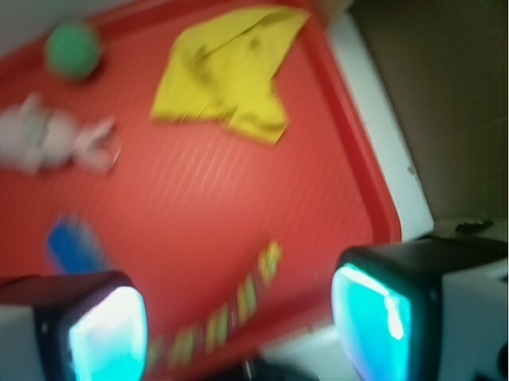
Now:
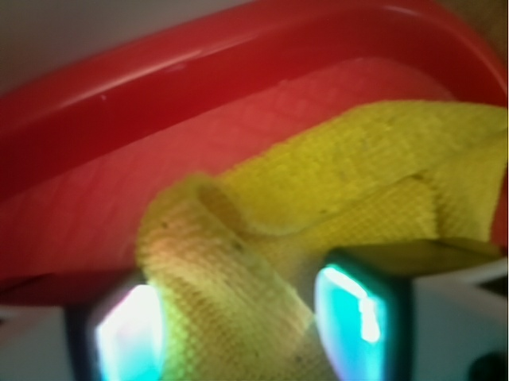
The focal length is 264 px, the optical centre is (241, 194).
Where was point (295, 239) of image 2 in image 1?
[211, 52]
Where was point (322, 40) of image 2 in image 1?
out of view
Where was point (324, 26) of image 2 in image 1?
out of view
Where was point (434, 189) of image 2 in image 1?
[252, 37]
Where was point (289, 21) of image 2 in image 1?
out of view
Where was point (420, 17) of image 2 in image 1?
out of view
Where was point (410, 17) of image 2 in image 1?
out of view
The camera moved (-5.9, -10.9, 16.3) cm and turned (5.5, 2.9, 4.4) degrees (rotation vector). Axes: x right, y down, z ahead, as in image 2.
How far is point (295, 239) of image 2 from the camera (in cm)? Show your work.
Same point in image 1: (211, 52)
Lens distortion: small
With the camera's turn undone = (211, 52) rotated by (-5.5, -2.9, -4.4) degrees = (190, 85)
Disparity in y = 85 − 239 = -154 px
Pixels from centre = 85 − 194 = -109 px
Depth = (focal length × move down − pixels from centre × move ahead) / disparity = (264 × (-10.9) − (-109) × 16.3) / (-154) = (-2877.6 − (-1776.7)) / (-154) = -1100.9 / (-154) = 7.1 cm
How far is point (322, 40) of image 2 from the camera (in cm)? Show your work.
Same point in image 1: out of view, so can't triangulate
Depth by eye ≈ 7.4 cm
